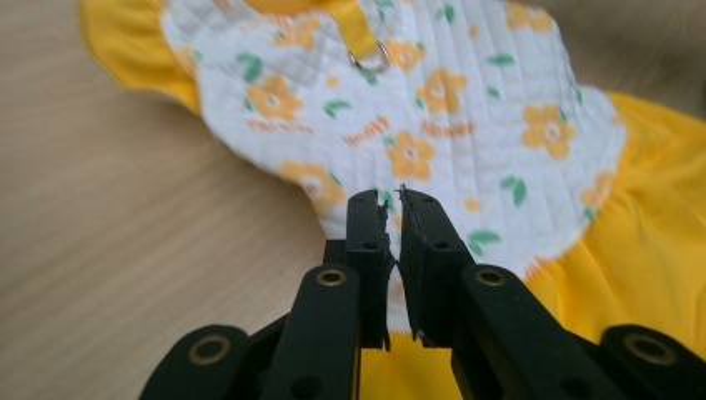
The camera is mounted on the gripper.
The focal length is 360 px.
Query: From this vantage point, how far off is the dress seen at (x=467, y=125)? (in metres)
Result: Maybe 0.187m.
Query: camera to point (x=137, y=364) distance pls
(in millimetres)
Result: Around 131mm.
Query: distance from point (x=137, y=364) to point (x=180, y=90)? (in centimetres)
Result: It's about 12.0cm.
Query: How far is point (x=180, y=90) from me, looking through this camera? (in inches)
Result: Its depth is about 6.8in.
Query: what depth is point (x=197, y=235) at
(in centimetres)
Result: The camera is 15.9cm from point (x=197, y=235).
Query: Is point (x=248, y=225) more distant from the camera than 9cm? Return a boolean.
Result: True
